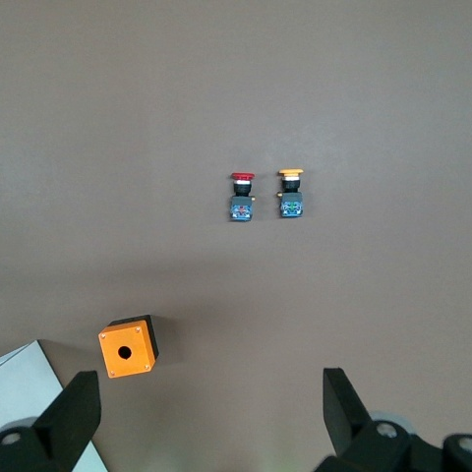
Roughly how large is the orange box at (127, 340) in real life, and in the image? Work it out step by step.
Real size ≈ 8.9 cm
Opposite edges: (123, 320), (134, 374)
Size in pixels = √((134 - 123)² + (374 - 320)²) = 55 px
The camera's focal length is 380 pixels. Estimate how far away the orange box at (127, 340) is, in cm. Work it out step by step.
Depth = focal length × real size / size in pixels = 380 × 8.9 / 55 = 61.5 cm
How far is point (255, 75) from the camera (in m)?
0.621
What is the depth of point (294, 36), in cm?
61.3
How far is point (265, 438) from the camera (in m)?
0.693
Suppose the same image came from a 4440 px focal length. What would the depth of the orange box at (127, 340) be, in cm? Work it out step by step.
Depth = focal length × real size / size in pixels = 4440 × 8.9 / 55 = 718.5 cm
